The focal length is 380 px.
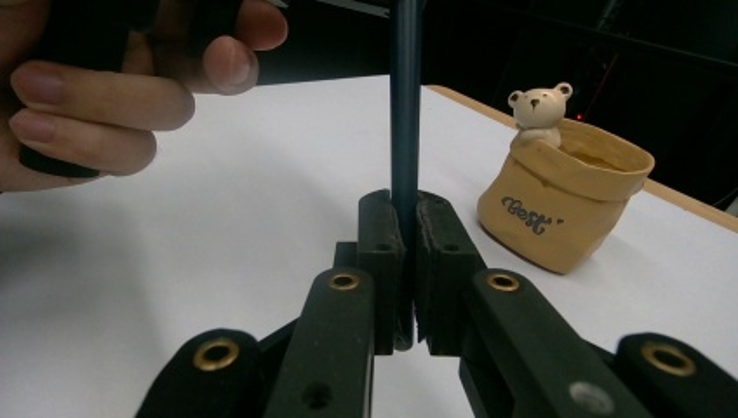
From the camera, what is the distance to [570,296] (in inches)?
8.99

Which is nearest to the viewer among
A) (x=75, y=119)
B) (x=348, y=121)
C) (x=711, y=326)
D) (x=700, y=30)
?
(x=75, y=119)

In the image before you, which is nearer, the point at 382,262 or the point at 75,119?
the point at 382,262

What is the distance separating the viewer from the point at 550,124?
0.716ft

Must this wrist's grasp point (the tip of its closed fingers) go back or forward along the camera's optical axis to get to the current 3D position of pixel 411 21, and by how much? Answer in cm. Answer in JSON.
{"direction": "back", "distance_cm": 2.9}

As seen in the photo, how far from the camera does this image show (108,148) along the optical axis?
13.1cm

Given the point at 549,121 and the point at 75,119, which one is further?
the point at 549,121

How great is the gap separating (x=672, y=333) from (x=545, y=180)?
0.369 ft

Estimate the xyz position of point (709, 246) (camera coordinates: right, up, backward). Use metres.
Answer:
(0.270, -0.030, -0.297)

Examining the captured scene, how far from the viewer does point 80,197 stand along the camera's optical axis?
0.240 m

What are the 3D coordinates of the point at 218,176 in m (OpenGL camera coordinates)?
(-0.112, 0.024, -0.283)

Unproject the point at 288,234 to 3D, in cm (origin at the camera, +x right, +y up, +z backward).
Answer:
(-5.1, -1.6, -24.0)

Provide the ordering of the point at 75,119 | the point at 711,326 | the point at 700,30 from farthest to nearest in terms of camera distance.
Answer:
the point at 700,30
the point at 711,326
the point at 75,119

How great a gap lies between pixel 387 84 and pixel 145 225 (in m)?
0.397

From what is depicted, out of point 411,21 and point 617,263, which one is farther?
point 617,263

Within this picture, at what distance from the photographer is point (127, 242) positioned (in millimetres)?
214

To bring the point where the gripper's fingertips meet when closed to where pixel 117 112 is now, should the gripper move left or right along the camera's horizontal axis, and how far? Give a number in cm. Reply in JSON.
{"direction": "left", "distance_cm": 9.4}

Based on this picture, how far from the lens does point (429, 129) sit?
419mm

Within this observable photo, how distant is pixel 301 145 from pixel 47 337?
227mm

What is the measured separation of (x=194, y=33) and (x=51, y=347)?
0.471ft

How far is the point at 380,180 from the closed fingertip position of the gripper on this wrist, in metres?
0.203

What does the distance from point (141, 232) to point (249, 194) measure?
0.238ft

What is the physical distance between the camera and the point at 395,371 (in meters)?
0.172

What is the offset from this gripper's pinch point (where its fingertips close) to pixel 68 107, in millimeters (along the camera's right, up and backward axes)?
(-107, 40, -10)

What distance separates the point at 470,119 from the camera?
468 mm

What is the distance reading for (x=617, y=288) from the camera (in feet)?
0.789

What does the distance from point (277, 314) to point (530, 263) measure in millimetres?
164
